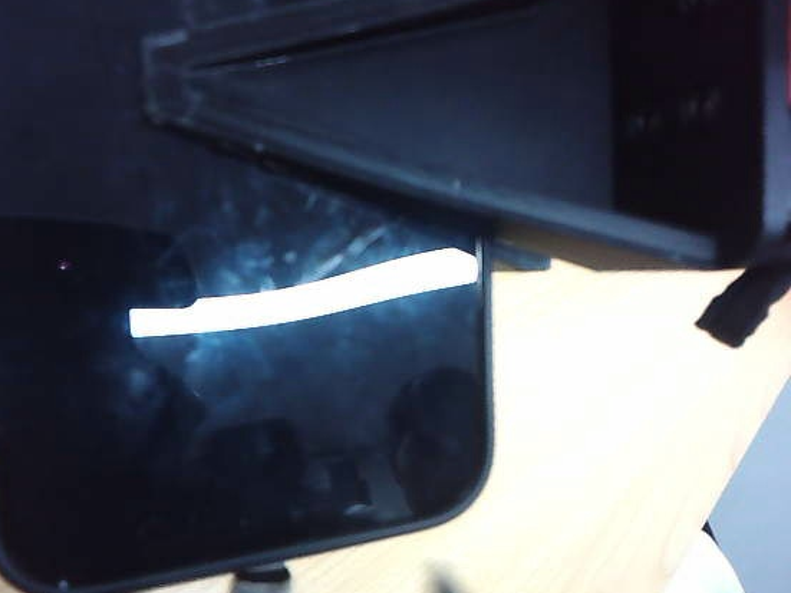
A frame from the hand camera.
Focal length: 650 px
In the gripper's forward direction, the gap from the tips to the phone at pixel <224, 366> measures 15 mm.
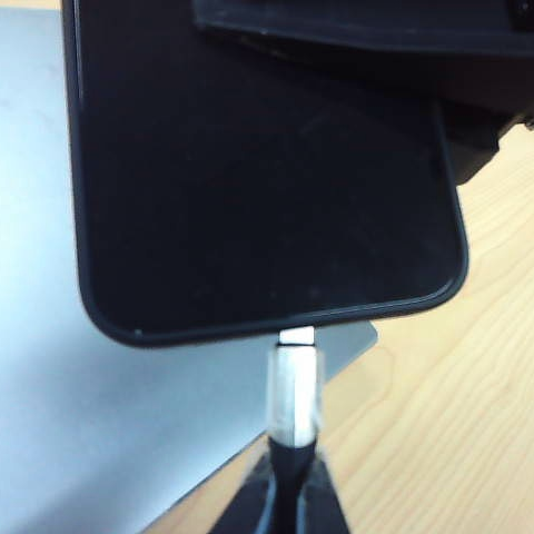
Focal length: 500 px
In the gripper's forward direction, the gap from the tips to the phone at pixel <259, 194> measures 32 mm.
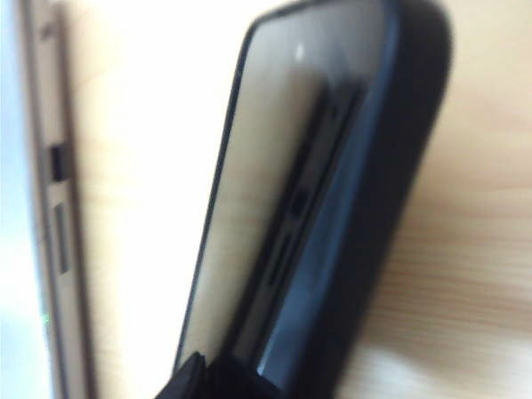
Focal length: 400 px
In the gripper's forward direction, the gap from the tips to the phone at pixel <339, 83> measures 51 mm.
